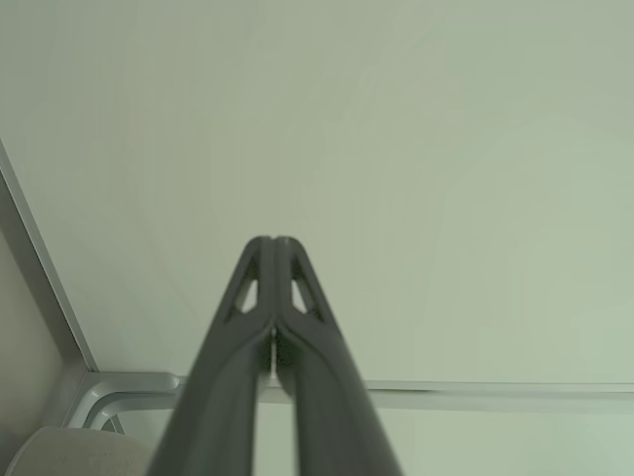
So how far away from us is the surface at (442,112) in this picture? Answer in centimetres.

57.6 centimetres

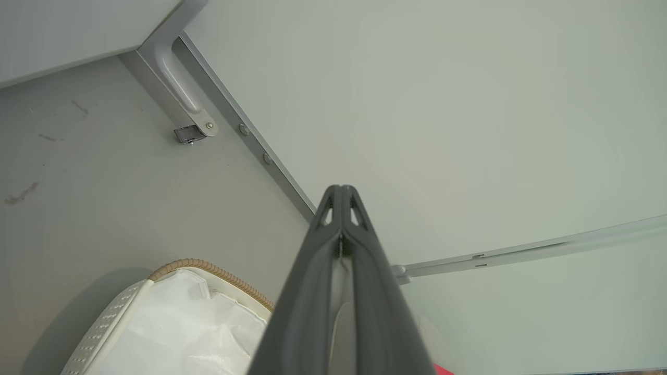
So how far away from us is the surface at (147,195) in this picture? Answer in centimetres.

46.9 centimetres

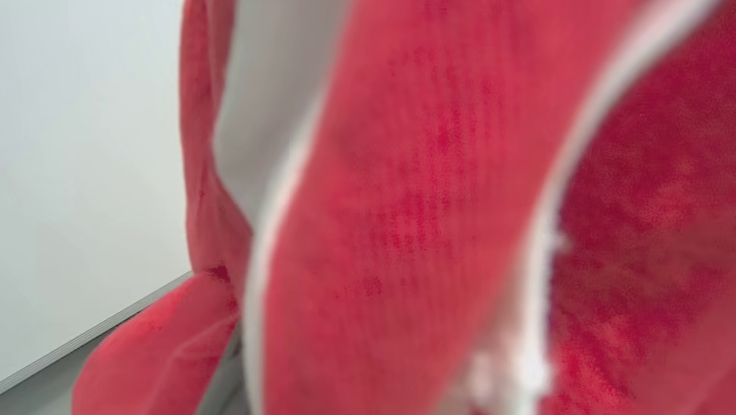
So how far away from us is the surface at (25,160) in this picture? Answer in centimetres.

41.8 centimetres

